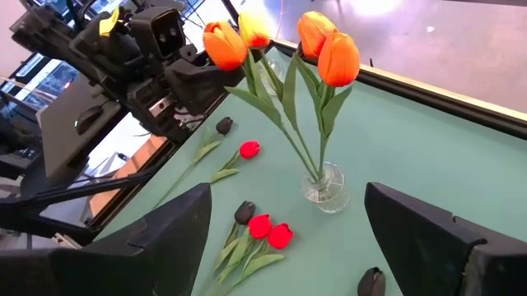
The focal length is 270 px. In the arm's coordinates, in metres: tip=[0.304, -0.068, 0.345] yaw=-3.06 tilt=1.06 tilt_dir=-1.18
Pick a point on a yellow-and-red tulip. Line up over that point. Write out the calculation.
Yellow-and-red tulip: at (339, 60)
Where the gripper would land: (400, 294)
Error right in the picture ≈ 0.025 m, ignoring height (the point only appears left of the landing spot because of the viewpoint)
Error up in the picture ≈ 0.130 m
Picture right, in the arm's axes = (cos(yaw), sin(yaw)) = (cos(-3.06), sin(-3.06)) = (-0.997, -0.082)
Picture up, in the arm's axes = (-sin(yaw), cos(yaw)) = (0.082, -0.997)
Move = error right × picture right + error up × picture up = 0.025 × (-0.997, -0.082) + 0.130 × (0.082, -0.997) = (-0.014, -0.132) m
Target = tip + move = (0.304, -0.068) + (-0.014, -0.132) = (0.290, -0.200) m
Distance to move = √((-0.014)² + (-0.132)²) = 0.133 m
Lined up already (within 0.02 m)? 0.133 ≥ 0.02, so no
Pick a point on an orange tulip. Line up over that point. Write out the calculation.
Orange tulip: at (226, 48)
Where the gripper would land: (400, 294)
Error right in the picture ≈ -0.073 m
Error up in the picture ≈ 0.184 m
Picture right, in the arm's axes = (cos(yaw), sin(yaw)) = (cos(-3.06), sin(-3.06)) = (-0.997, -0.082)
Picture up, in the arm's axes = (-sin(yaw), cos(yaw)) = (0.082, -0.997)
Move = error right × picture right + error up × picture up = -0.073 × (-0.997, -0.082) + 0.184 × (0.082, -0.997) = (0.088, -0.177) m
Target = tip + move = (0.304, -0.068) + (0.088, -0.177) = (0.392, -0.245) m
Distance to move = √(0.088² + (-0.177)²) = 0.198 m
Lined up already (within 0.02 m)? 0.198 ≥ 0.02, so no
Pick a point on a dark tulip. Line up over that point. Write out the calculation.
Dark tulip: at (372, 284)
Where the gripper would land: (400, 294)
Error right in the picture ≈ -0.029 m
Error up in the picture ≈ 0.011 m
Picture right, in the arm's axes = (cos(yaw), sin(yaw)) = (cos(-3.06), sin(-3.06)) = (-0.997, -0.082)
Picture up, in the arm's axes = (-sin(yaw), cos(yaw)) = (0.082, -0.997)
Move = error right × picture right + error up × picture up = -0.029 × (-0.997, -0.082) + 0.011 × (0.082, -0.997) = (0.030, -0.009) m
Target = tip + move = (0.304, -0.068) + (0.030, -0.009) = (0.334, -0.077) m
Distance to move = √(0.030² + (-0.009)²) = 0.031 m
Lined up already (within 0.02 m)? 0.031 ≥ 0.02, so no
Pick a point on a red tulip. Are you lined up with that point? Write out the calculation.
Red tulip: at (260, 224)
Where the gripper would land: (400, 294)
Error right in the picture ≈ -0.203 m
Error up in the picture ≈ 0.122 m
Picture right, in the arm's axes = (cos(yaw), sin(yaw)) = (cos(-3.06), sin(-3.06)) = (-0.997, -0.082)
Picture up, in the arm's axes = (-sin(yaw), cos(yaw)) = (0.082, -0.997)
Move = error right × picture right + error up × picture up = -0.203 × (-0.997, -0.082) + 0.122 × (0.082, -0.997) = (0.212, -0.105) m
Target = tip + move = (0.304, -0.068) + (0.212, -0.105) = (0.516, -0.173) m
Distance to move = √(0.212² + (-0.105)²) = 0.237 m
Lined up (within 0.02 m)? 0.237 ≥ 0.02, so no
